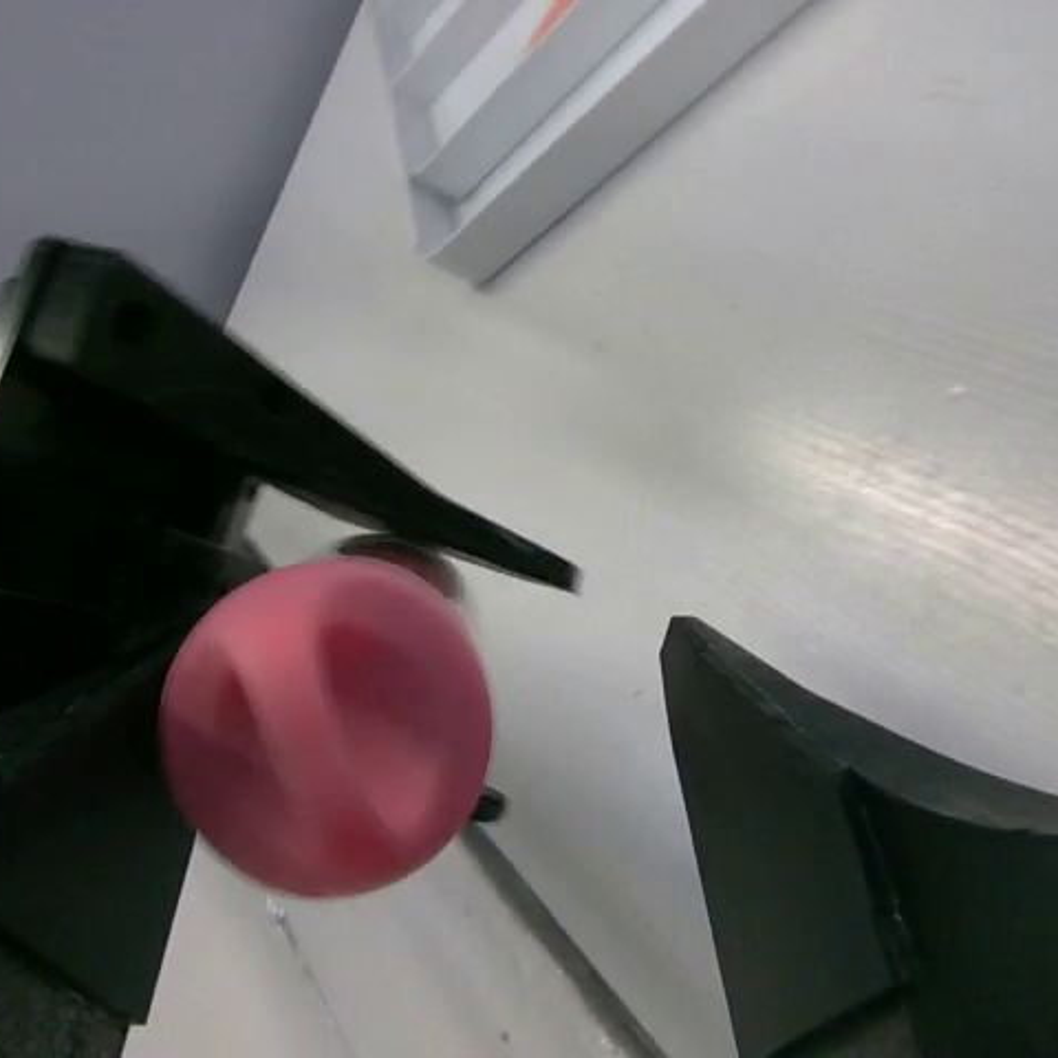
[request] Need depth of the pink-capped glue stick from the camera. (Unit: cm)
[reply] 10.6 centimetres
[request] Does the pink-capped glue stick measure less than 3 centimetres from side to side? Return a boolean.
[reply] false
